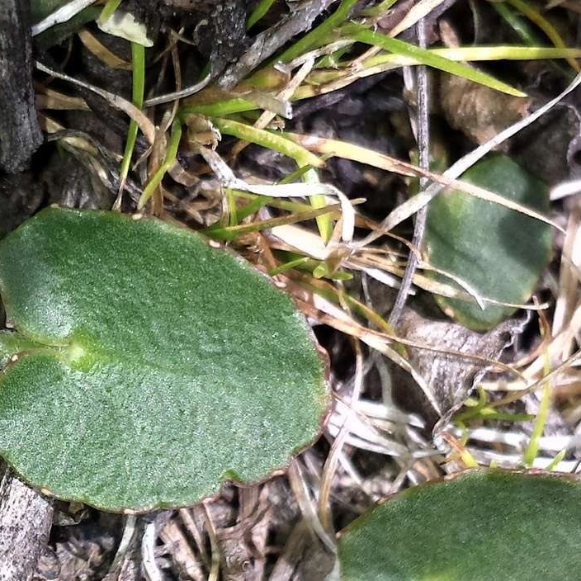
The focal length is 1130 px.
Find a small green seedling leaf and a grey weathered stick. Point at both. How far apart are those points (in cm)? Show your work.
Small green seedling leaf: at (144, 363), depth ≈ 5.4 cm
Grey weathered stick: at (422, 147), depth ≈ 5.8 cm
Difference across the image ≈ 1.8 cm
Depth difference = 5.8 - 5.4 = 0.4 cm
Distance = √(difference across the image² + depth difference²) = √(1.8² + 0.4²) = 1.8 cm
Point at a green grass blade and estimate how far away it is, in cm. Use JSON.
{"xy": [430, 59], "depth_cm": 5.6}
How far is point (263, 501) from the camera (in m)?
0.060
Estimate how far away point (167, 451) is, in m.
0.054
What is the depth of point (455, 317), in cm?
6.0
